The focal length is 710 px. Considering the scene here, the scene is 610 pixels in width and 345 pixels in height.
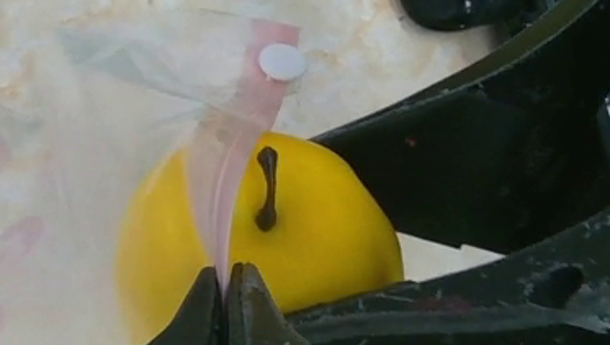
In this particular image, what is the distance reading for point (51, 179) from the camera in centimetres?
31.5

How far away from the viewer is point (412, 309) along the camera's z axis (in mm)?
135

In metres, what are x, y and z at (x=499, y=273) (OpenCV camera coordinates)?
(0.034, 0.018, 0.129)

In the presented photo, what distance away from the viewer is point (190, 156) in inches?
6.87

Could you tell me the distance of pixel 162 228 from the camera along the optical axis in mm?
164

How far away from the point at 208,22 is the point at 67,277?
14.6 cm

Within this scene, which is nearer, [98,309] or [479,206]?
[479,206]

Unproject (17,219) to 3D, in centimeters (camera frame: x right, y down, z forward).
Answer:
(-13.0, 2.1, 30.6)

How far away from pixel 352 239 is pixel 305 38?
230 mm

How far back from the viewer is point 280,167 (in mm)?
177

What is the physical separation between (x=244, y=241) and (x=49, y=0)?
0.723 feet

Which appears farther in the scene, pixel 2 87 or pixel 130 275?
pixel 2 87

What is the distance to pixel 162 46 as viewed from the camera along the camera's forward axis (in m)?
0.349

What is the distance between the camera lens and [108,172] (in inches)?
12.88

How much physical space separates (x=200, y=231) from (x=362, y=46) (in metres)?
0.259

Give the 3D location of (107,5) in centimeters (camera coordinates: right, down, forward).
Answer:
(-9.8, -8.2, 34.1)

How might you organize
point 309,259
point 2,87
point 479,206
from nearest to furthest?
1. point 309,259
2. point 479,206
3. point 2,87

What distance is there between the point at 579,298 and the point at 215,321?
0.058 metres

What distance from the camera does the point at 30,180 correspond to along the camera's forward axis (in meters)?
0.311

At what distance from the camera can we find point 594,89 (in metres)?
0.190

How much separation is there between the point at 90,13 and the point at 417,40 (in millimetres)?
184

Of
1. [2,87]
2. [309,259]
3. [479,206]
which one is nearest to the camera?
[309,259]
